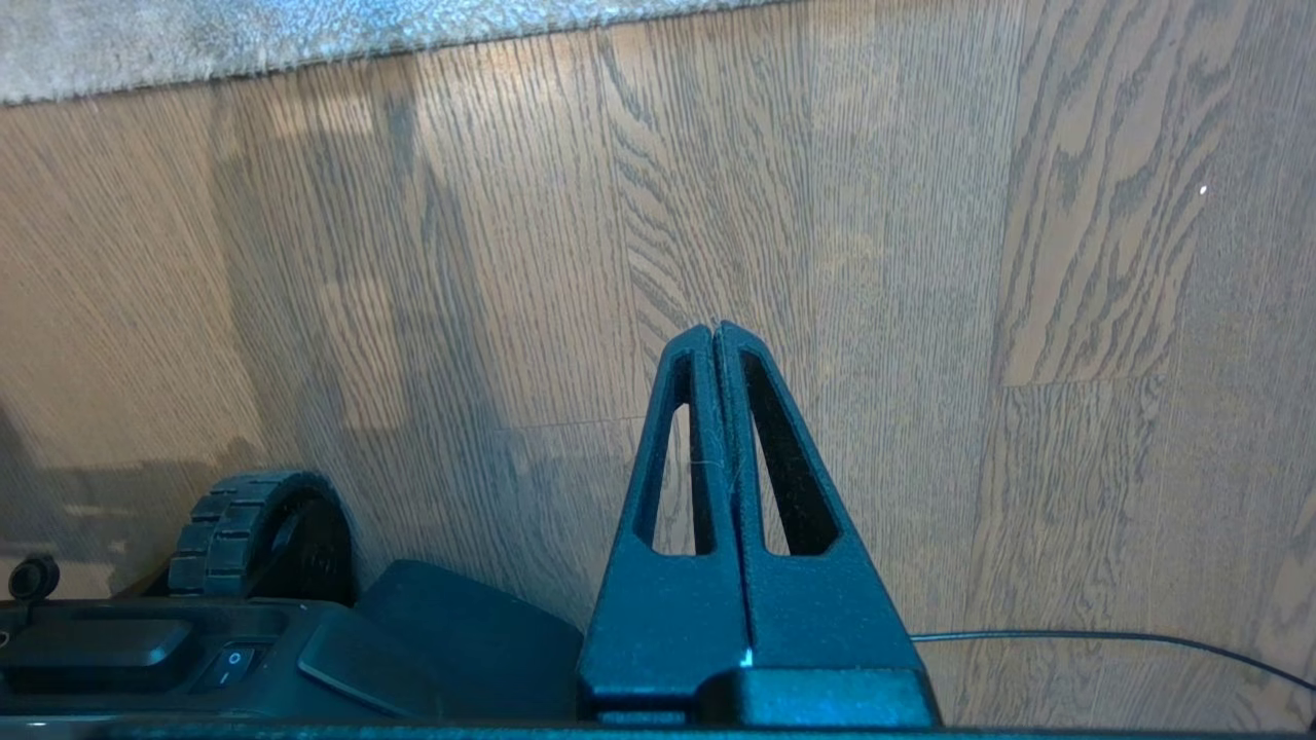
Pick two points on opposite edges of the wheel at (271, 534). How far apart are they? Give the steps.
Real size ≈ 12.4 cm
Endpoints: (182, 529), (349, 539)
Apparent size = sqrt((349 - 182)^2 + (539 - 529)^2) = 167 px
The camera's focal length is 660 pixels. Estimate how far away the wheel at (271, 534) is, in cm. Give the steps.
Distance from the camera = focal length * real size / apparent size = 660 * 12.4 / 167 = 49.0 cm
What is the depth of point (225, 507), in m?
0.456
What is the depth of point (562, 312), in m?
0.476
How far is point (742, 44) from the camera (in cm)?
39.5
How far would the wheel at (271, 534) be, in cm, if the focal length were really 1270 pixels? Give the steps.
Distance from the camera = focal length * real size / apparent size = 1270 * 12.4 / 167 = 94.3 cm
